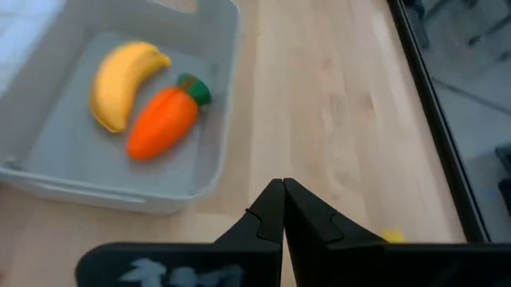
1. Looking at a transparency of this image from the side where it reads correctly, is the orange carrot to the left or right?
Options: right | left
left
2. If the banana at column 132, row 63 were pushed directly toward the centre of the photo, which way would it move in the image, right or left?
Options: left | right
right
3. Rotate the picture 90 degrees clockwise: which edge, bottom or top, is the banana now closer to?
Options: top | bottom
top
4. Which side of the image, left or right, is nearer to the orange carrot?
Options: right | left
left
